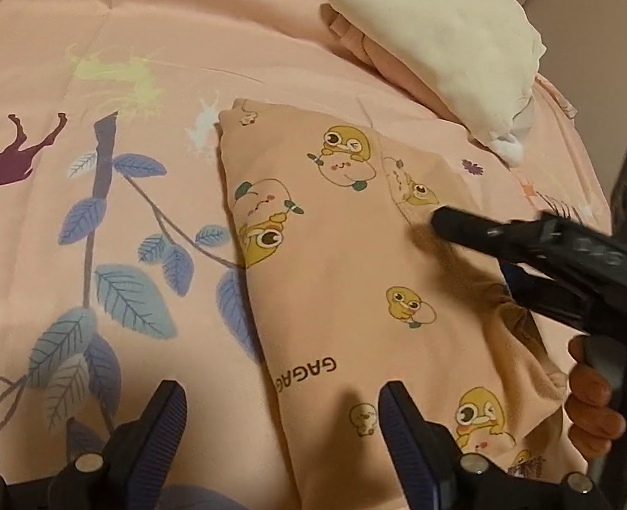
The surface at (286, 301) is further than the surface at (313, 483) by how much, in cm?
3.7 cm
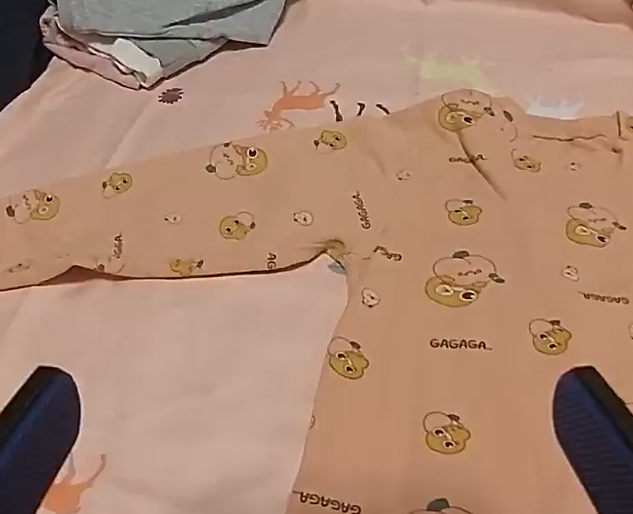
The surface at (325, 5) is further than the surface at (442, 198) by how much, in cm?
20.8 cm
